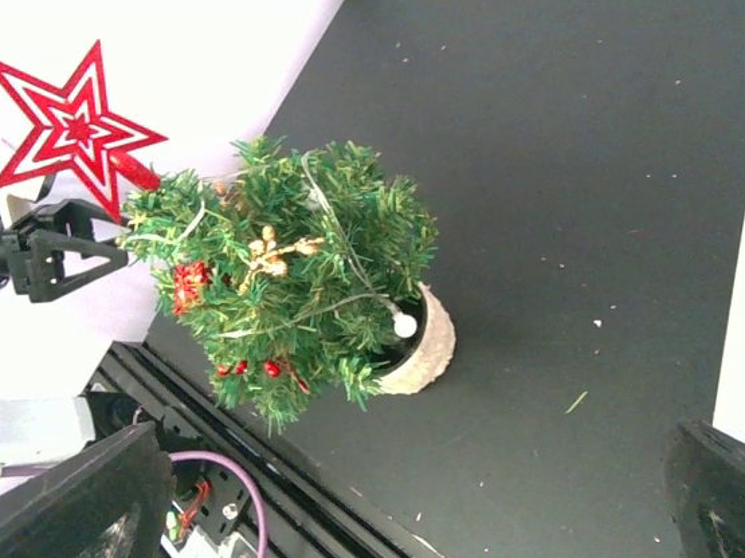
Relative to the jaws, the side-to-side position of the tree is 0.07 metres to the left.
In its own frame, the gripper should go toward the red glitter star by 0.16 metres to the left and 0.02 metres up.
Ignoring sideways offset, the tree is ahead of the fingertips along the gripper's pointing direction by 0.21 metres.
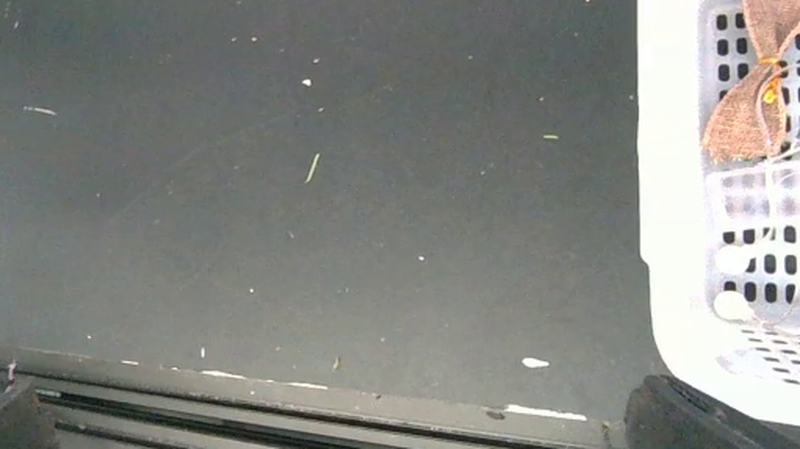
Relative to the jaws, the side-to-side position of the white bulb at (730, 304) is 0.22 metres to the right.
Ignoring sideways offset, the white bulb at (730, 304) is ahead of the fingertips along the gripper's pointing direction by 0.20 metres.
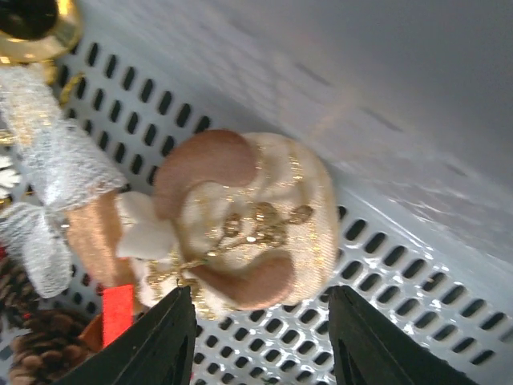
Relative to the jaws, the side-to-side position of the basket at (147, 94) is 0.04 metres to the left.
Ignoring sideways offset, the basket is ahead of the fingertips along the gripper's pointing direction by 0.05 metres.
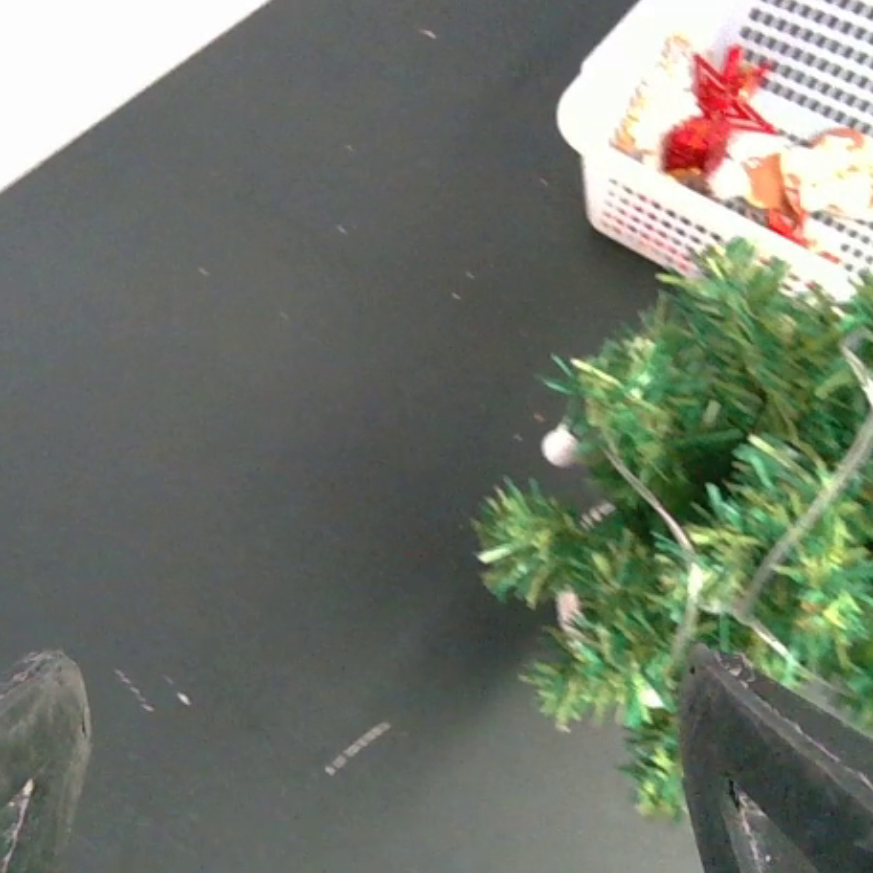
Relative to the jaws, the side-to-side position of the tree is 0.12 metres to the right.
Ignoring sideways offset, the tree is ahead of the fingertips along the gripper's pointing direction by 0.13 metres.
